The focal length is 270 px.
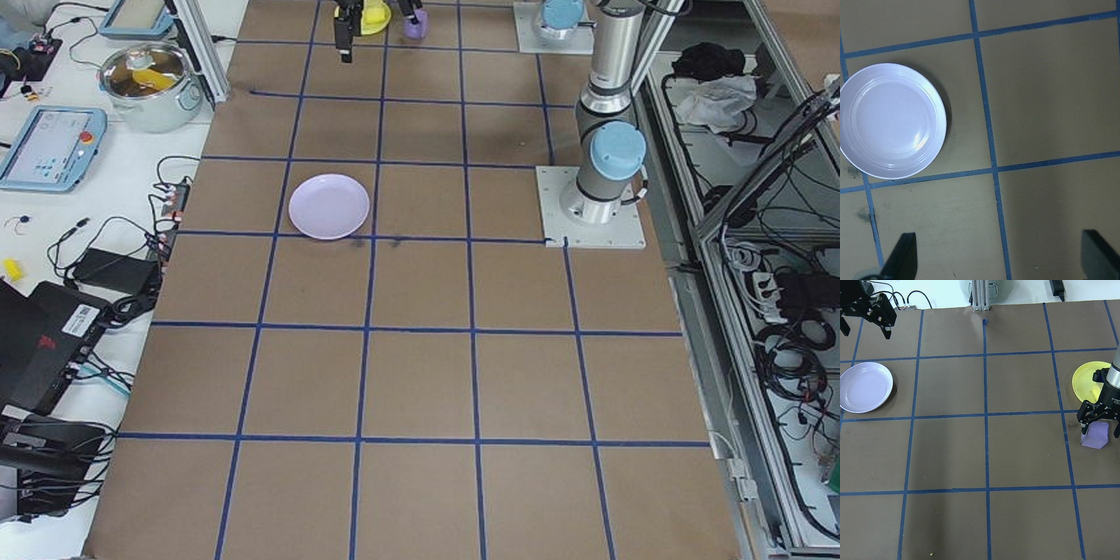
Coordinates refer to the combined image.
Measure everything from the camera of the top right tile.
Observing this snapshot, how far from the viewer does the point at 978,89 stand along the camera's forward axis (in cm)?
47.7

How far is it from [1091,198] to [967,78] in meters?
0.313

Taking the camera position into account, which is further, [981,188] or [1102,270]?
[981,188]

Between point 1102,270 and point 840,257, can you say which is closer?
point 1102,270

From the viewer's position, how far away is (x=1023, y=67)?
0.470m

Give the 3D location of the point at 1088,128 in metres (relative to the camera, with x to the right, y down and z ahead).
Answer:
(0.193, -0.020, 0.479)

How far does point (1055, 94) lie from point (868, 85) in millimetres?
329

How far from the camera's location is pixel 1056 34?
0.461 metres

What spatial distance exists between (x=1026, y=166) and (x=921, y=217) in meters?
0.219

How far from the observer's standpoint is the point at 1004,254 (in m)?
0.514

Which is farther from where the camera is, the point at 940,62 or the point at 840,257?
the point at 840,257

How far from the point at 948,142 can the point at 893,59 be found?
0.579 feet

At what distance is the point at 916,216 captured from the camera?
511 millimetres

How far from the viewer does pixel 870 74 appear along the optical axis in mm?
460

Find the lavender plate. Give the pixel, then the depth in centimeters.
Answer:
(890, 121), 48.6 centimeters

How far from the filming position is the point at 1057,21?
458mm

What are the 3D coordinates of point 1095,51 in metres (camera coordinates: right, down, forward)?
(0.198, -0.152, 0.462)

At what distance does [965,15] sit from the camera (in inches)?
18.18
